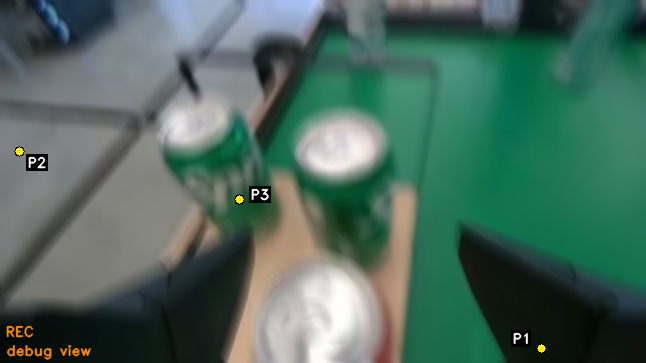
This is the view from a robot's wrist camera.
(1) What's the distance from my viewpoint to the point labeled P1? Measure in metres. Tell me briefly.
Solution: Around 0.072 m.
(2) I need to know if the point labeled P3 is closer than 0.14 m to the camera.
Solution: Nope
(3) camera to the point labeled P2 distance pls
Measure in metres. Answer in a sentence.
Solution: I'd estimate 1.801 m.
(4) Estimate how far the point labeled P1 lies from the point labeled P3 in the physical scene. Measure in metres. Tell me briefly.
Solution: Looks like 0.213 m.
